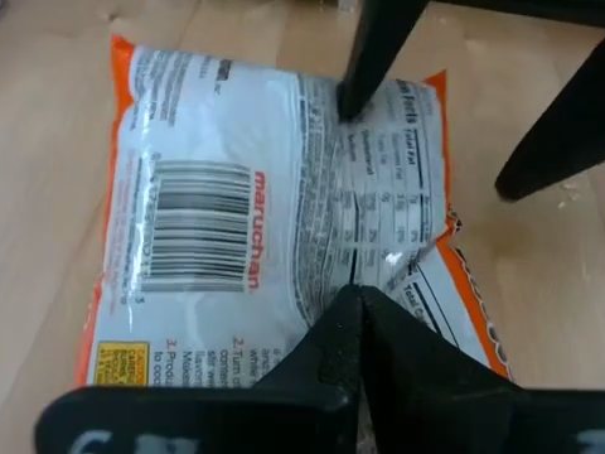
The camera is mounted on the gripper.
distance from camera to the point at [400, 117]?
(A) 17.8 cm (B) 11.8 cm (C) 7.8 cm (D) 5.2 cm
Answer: (B)
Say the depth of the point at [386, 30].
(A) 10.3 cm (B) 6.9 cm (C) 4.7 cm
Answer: (A)
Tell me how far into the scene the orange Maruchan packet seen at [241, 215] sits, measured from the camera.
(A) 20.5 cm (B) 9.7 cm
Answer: (B)
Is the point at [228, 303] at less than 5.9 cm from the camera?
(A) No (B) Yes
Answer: (A)
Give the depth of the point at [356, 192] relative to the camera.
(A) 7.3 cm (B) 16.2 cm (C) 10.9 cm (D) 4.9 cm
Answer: (C)
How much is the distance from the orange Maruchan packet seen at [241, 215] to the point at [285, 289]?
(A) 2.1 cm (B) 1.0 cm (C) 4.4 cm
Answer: (A)
